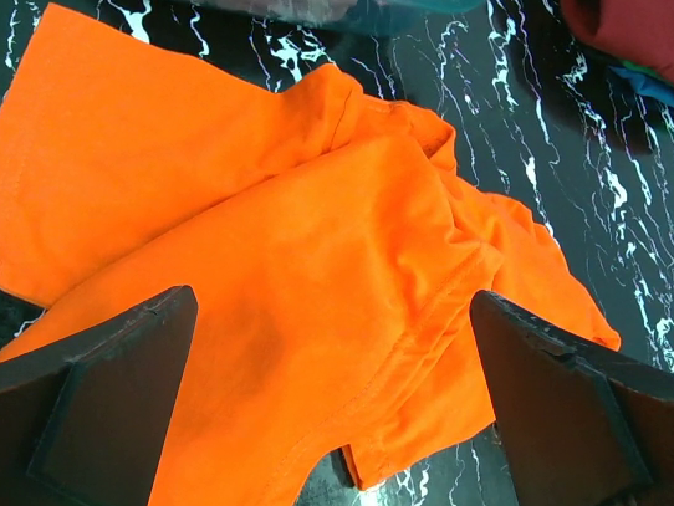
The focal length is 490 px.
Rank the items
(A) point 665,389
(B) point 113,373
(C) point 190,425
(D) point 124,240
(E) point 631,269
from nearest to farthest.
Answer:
(A) point 665,389
(B) point 113,373
(C) point 190,425
(D) point 124,240
(E) point 631,269

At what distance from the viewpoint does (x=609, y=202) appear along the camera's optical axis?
0.465 metres

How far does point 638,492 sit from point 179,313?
11.2 centimetres

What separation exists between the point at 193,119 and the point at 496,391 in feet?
0.726

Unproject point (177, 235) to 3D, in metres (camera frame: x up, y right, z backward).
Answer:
(0.009, -0.080, -0.243)

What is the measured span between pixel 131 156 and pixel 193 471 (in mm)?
158

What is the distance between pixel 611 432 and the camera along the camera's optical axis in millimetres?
77

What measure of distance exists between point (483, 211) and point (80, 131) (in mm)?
234

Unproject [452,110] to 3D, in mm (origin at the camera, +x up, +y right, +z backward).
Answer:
(117, 94, -393)

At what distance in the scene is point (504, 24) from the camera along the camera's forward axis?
0.468 meters

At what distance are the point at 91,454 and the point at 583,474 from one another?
0.089 m

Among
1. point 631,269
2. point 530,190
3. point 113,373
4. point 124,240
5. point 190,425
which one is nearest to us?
point 113,373

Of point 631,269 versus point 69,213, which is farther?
point 631,269

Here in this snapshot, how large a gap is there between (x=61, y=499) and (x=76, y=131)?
0.696 feet

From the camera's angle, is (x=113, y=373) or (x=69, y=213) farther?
(x=69, y=213)

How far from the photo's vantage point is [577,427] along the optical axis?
87 millimetres

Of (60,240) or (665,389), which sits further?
(60,240)

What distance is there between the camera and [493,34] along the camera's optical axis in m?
0.454

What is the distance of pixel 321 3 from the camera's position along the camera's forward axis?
310 millimetres

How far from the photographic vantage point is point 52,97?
0.804 feet

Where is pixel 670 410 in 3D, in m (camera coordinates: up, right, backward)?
(-0.021, 0.044, -0.063)

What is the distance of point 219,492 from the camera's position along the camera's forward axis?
8.31 inches

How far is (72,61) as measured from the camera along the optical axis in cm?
25.5
